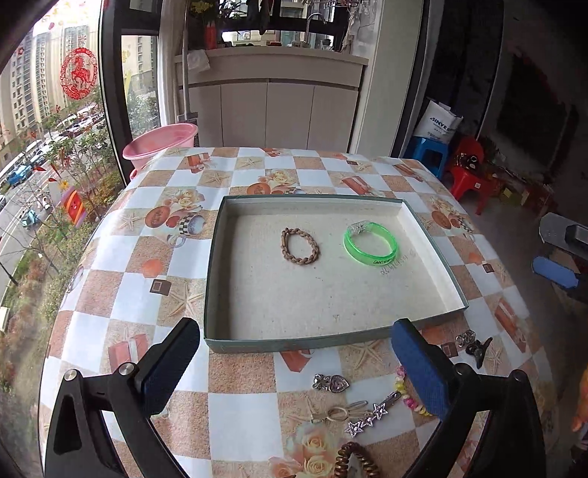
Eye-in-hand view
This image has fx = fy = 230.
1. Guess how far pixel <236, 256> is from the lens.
Its depth is about 11.1 inches.
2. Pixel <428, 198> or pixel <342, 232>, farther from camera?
It would be pixel <428, 198>.
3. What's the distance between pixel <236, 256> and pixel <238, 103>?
52.7 inches
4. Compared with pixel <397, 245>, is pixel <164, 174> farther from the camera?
yes
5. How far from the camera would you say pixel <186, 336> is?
Roughly 3.5 inches from the viewpoint.
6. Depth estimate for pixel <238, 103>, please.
Approximately 49.3 inches.
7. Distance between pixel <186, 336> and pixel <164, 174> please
16.7 inches or so.
